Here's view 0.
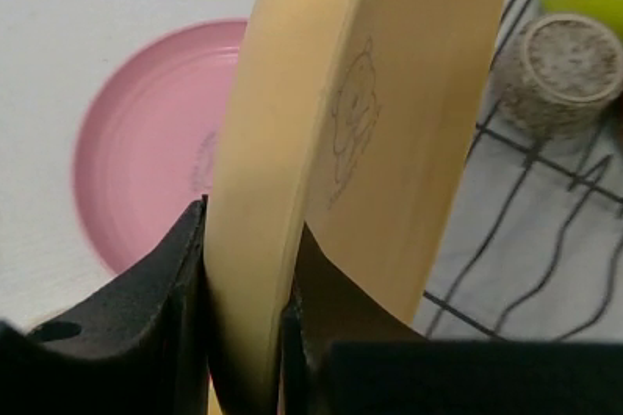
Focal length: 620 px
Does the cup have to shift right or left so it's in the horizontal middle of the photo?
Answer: left
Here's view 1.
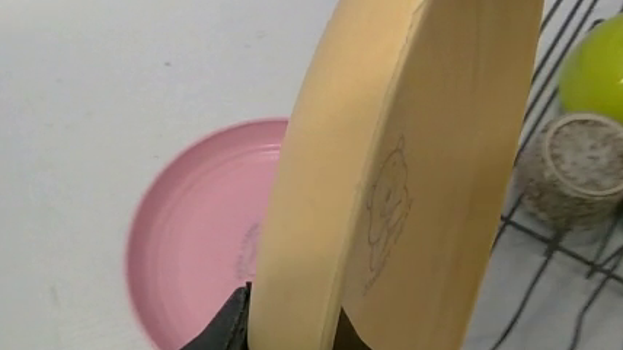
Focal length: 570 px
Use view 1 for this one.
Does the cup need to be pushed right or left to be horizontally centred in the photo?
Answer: left
